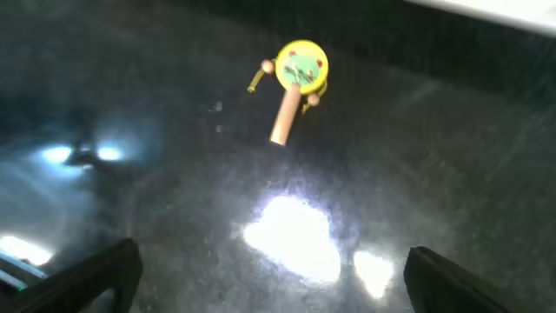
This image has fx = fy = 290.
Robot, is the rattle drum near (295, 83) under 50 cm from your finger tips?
yes
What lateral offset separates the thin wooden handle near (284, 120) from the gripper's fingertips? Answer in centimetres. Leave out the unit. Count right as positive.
+0.4
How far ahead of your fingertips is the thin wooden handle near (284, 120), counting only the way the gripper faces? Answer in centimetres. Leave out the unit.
17.6
